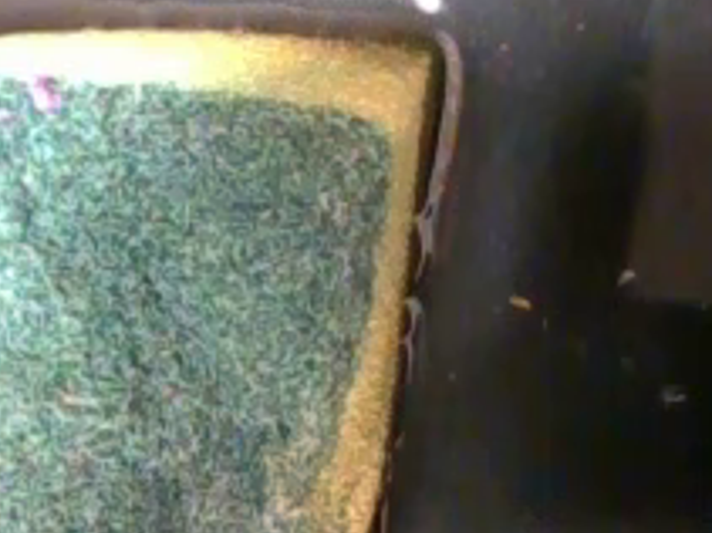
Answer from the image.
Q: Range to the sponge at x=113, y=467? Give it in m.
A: 0.090 m
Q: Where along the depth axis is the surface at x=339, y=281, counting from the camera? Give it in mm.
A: 92 mm
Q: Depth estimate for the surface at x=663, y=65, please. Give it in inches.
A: 3.8 in
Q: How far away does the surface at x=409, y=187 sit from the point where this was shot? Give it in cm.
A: 9.4 cm
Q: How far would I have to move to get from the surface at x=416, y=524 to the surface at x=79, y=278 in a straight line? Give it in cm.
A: 4.1 cm
